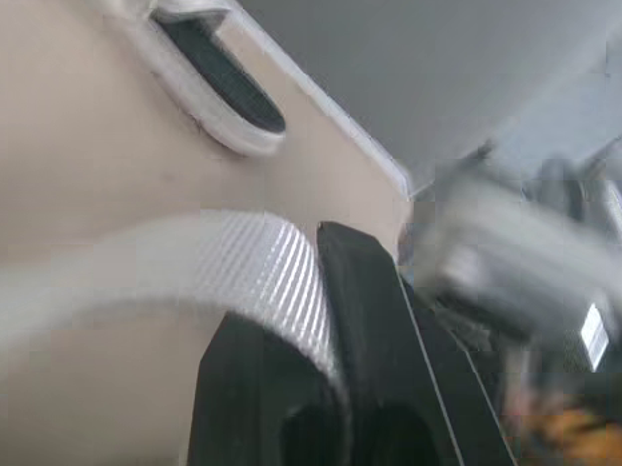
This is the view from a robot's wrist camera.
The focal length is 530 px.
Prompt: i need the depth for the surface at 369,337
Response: 6.3 cm.

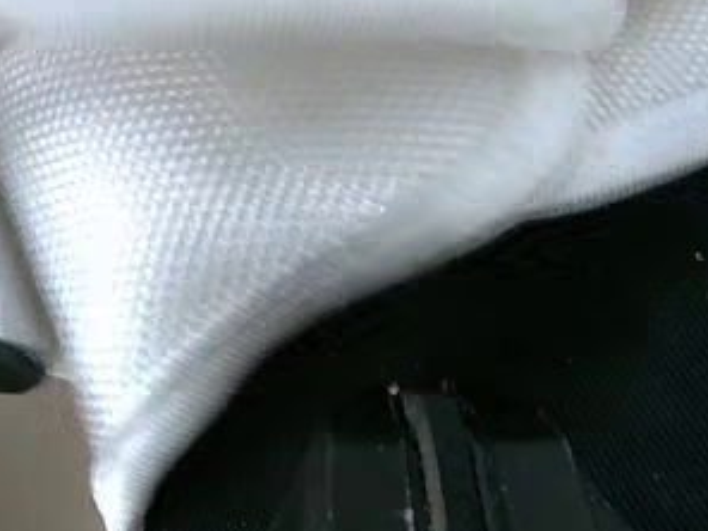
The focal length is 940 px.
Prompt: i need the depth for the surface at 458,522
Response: 6.6 cm.

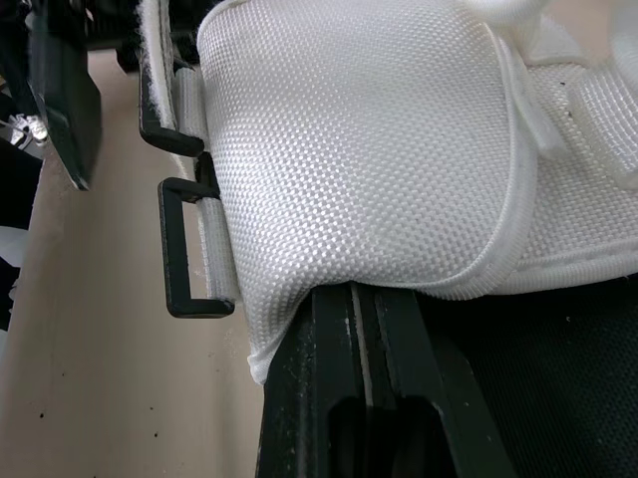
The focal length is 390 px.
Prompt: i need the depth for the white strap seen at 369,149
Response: 7.8 cm.

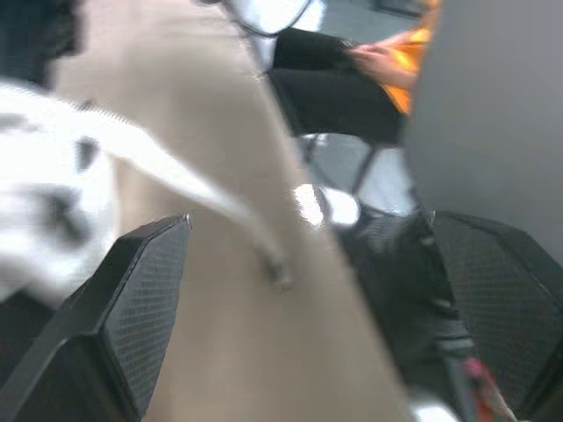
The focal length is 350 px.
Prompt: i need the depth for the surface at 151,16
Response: 33.4 cm.

